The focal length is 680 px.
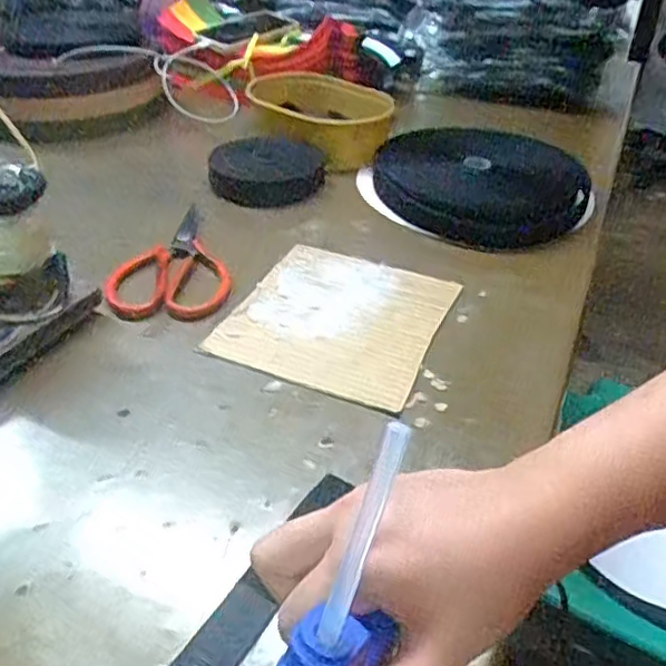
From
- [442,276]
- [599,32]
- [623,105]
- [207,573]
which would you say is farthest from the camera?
[623,105]

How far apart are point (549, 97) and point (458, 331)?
549mm

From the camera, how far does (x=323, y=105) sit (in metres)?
0.823

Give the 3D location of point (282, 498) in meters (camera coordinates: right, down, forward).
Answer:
(-0.030, 0.097, 0.401)

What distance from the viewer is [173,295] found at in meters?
0.548

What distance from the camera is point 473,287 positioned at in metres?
0.581

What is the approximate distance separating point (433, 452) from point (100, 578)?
209 millimetres

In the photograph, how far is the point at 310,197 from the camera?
0.691 m

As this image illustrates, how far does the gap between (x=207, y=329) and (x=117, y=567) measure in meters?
0.206

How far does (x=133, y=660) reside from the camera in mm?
323

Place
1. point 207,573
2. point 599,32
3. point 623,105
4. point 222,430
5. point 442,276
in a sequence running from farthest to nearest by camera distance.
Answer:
point 623,105, point 599,32, point 442,276, point 222,430, point 207,573

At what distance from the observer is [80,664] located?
32.1cm

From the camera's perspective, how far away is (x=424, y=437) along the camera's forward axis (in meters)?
0.446

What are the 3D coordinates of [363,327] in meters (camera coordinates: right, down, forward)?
(0.024, -0.004, 0.530)

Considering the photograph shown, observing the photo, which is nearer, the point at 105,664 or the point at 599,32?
the point at 105,664

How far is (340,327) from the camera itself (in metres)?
0.525

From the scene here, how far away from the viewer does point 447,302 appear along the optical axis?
1.849 ft

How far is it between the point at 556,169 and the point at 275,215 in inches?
11.85

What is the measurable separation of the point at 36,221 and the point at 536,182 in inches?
19.39

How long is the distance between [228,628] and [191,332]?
9.73 inches

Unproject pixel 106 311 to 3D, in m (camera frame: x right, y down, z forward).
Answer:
(-0.178, -0.017, 0.534)

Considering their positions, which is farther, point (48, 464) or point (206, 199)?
point (206, 199)
